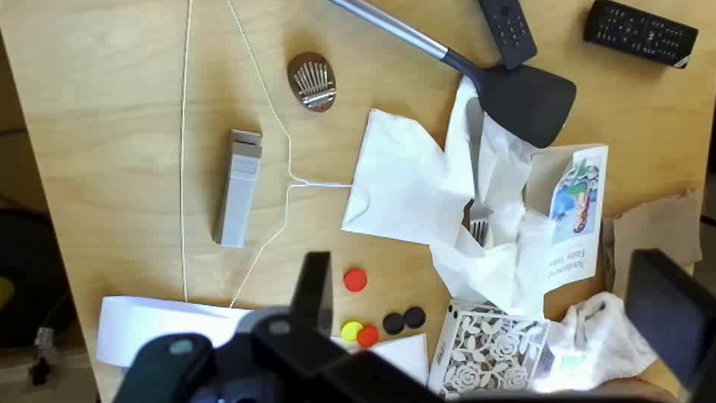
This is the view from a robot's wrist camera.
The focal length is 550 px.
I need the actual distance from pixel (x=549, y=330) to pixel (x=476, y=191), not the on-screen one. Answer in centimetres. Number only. 24.4
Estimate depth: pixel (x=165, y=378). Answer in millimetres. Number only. 99
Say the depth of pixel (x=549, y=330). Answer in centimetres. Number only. 79.9
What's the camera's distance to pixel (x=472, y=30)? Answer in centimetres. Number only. 68.1
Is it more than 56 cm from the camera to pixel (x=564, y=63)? Yes.
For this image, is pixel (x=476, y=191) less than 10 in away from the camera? No.
